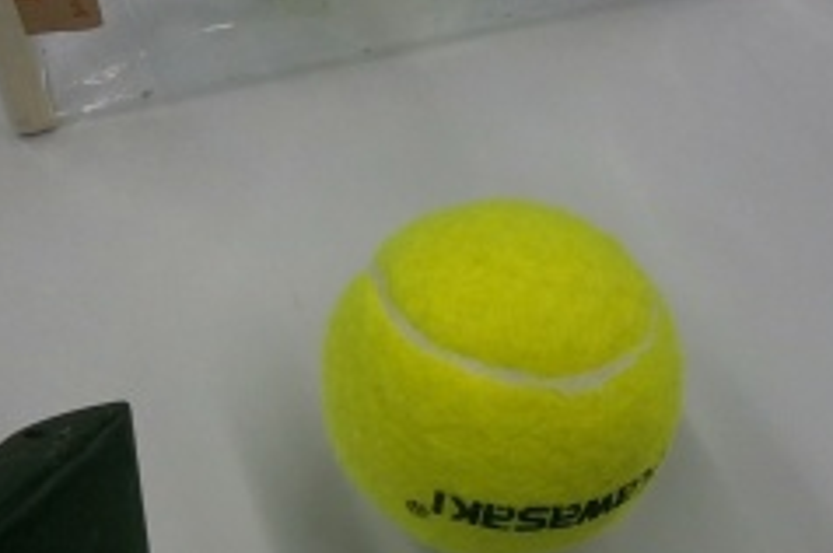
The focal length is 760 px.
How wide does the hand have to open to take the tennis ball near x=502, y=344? 0.061 m.
